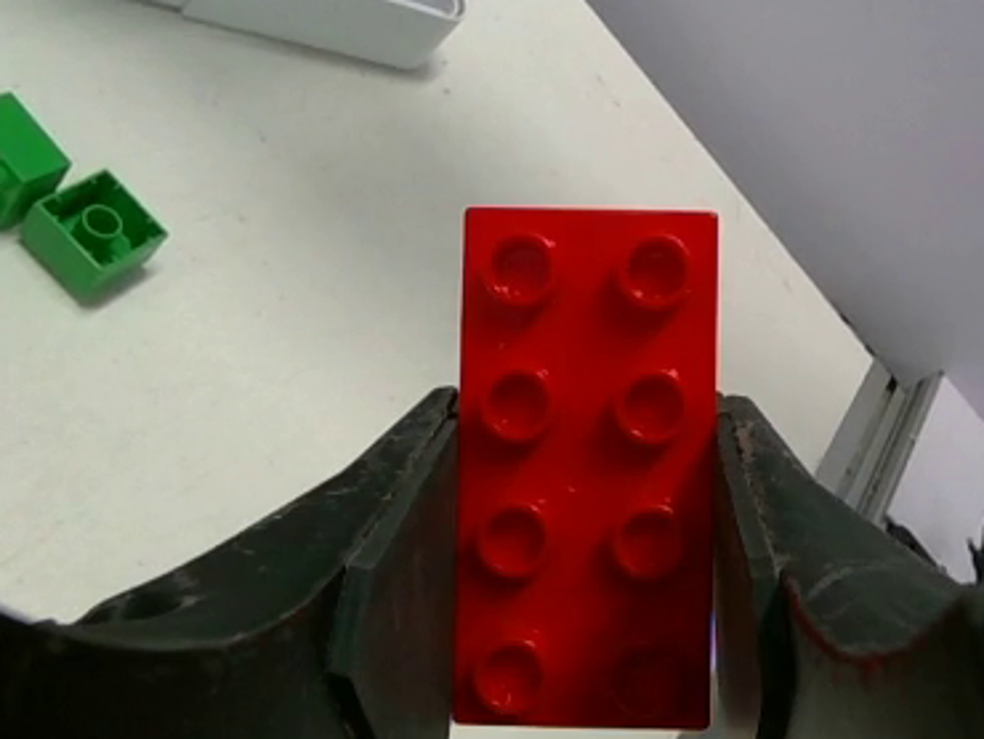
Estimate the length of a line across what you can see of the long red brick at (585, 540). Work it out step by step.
True size ≈ 6.2 cm
Opposite edges: (583, 728), (591, 209)
Size in pixels = √((591 − 583)² + (728 − 209)²) = 519 px
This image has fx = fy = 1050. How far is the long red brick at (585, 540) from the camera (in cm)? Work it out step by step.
Distance from the camera = focal length × true size ÷ size in pixels = 1050 × 6.2 ÷ 519 = 12.5 cm
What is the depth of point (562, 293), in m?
0.129
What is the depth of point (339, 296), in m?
0.441
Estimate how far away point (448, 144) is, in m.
0.540
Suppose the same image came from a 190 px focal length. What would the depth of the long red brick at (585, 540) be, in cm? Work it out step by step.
Distance from the camera = focal length × true size ÷ size in pixels = 190 × 6.2 ÷ 519 = 2.3 cm
